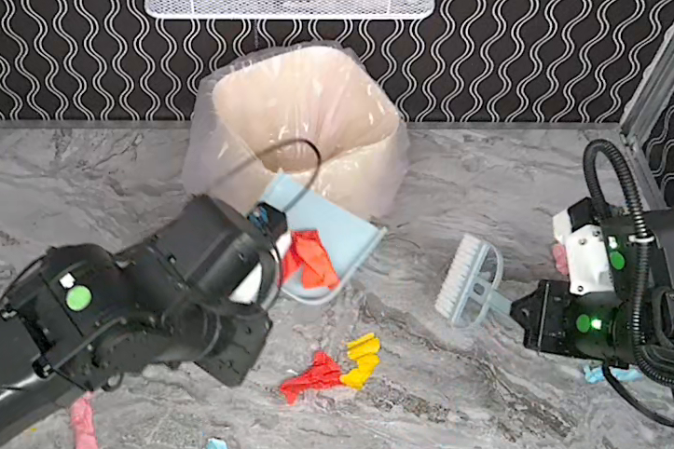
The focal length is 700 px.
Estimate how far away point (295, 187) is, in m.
0.736
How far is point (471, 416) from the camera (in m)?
0.902
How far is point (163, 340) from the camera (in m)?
0.456
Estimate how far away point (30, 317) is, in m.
0.427
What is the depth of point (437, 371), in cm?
94.6
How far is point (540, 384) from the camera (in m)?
0.932
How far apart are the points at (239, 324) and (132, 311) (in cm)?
17.4
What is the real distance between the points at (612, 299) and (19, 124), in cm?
102.8
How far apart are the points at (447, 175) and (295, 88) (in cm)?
34.0
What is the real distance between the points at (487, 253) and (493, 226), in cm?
31.9
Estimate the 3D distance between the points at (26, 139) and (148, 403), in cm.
54.8
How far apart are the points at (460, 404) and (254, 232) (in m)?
0.546
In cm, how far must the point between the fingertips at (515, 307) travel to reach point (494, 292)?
4.0
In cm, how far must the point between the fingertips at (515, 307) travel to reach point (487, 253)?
8.7
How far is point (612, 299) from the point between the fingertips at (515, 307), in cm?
14.2
